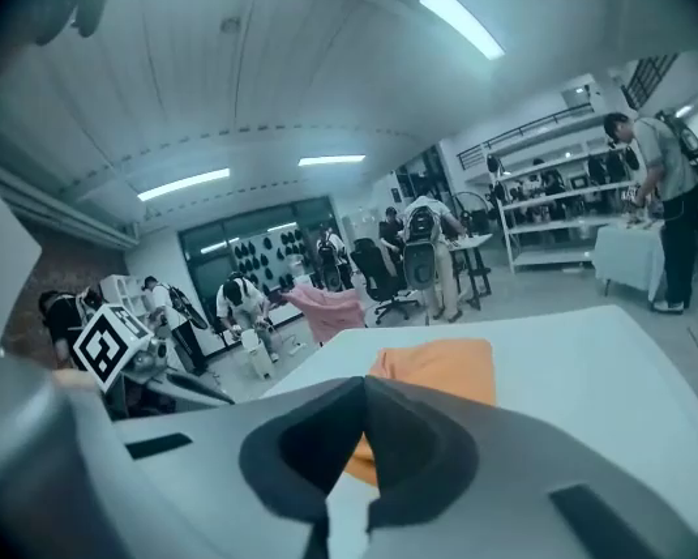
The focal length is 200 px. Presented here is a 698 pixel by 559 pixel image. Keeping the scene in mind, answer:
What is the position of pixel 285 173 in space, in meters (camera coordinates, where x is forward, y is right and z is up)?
(3.399, -1.215, 1.994)

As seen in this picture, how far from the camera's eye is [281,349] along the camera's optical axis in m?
2.707

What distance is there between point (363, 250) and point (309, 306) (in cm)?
92.7

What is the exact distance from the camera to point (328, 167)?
376.4 cm

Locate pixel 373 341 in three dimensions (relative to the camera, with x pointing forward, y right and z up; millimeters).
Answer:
(542, 70, -177)

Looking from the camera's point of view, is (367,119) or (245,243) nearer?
(367,119)

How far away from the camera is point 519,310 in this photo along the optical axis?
5.094 ft

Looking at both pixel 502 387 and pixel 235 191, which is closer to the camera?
pixel 502 387

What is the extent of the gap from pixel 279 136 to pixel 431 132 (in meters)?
2.812

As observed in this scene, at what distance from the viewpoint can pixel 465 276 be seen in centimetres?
301.8

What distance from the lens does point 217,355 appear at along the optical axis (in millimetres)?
3279

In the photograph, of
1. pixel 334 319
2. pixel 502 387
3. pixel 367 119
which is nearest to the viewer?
pixel 502 387

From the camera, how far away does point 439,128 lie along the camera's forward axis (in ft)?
9.878

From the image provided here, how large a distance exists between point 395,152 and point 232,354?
16.672 ft

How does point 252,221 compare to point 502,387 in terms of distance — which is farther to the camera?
point 252,221

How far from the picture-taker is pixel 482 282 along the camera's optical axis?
2.448 m

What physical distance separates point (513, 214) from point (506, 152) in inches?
39.74

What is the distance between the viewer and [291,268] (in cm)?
393.3

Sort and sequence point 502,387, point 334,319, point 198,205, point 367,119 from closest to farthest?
point 502,387
point 334,319
point 367,119
point 198,205

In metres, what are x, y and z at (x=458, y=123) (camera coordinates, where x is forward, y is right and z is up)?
(2.838, 2.005, 2.969)

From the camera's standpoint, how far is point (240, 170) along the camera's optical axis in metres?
2.731

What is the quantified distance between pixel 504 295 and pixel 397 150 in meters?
3.533

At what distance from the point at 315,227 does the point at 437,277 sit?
3370 mm
